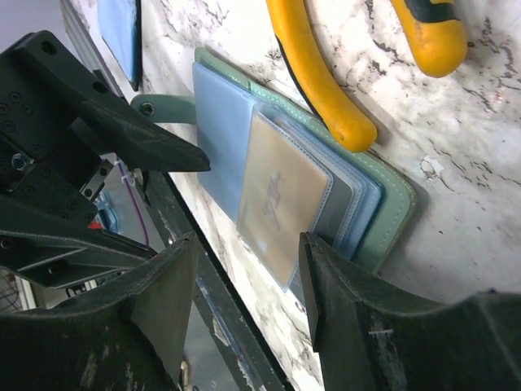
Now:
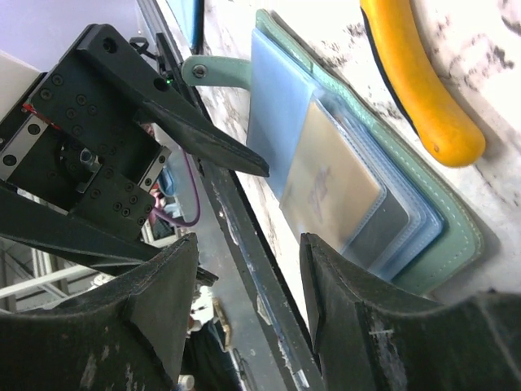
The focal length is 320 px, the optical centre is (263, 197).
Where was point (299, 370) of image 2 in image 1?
[261, 385]
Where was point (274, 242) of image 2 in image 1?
[225, 258]
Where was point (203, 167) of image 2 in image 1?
[148, 197]
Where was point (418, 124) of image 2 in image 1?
[327, 120]
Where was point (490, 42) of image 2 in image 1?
[369, 58]
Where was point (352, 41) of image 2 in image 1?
[273, 63]
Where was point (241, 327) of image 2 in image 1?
[199, 359]
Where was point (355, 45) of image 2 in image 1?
[276, 66]
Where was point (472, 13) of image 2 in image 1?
[354, 38]
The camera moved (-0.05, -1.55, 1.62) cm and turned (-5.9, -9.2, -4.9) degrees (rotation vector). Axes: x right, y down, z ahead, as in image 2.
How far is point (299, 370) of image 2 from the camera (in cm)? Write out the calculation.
Same point in image 1: (261, 385)
Lens distortion: small
Corrected for the turn = (261, 385) rotated by (5.9, 9.2, 4.9) degrees = (297, 346)
Parallax in y = 346 - 370 = -24 px
Pixels from centre = 346 - 197 = 149 px
Depth = (focal length * move down - pixels from centre * move ahead) / parallax = (320 * (-1.55) - 149 * 1.62) / (-24) = (-496 - 241.38) / (-24) = -737.38 / (-24) = 30.7 cm
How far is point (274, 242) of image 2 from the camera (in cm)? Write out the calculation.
Same point in image 1: (225, 258)
Lens distortion: small
Corrected for the turn = (225, 258) rotated by (5.9, 9.2, 4.9) degrees = (273, 223)
Parallax in y = 223 - 242 = -19 px
Pixels from centre = 223 - 197 = 26 px
Depth = (focal length * move down - pixels from centre * move ahead) / parallax = (320 * (-1.55) - 26 * 1.62) / (-19) = (-496 - 42.12) / (-19) = -538.12 / (-19) = 28.3 cm
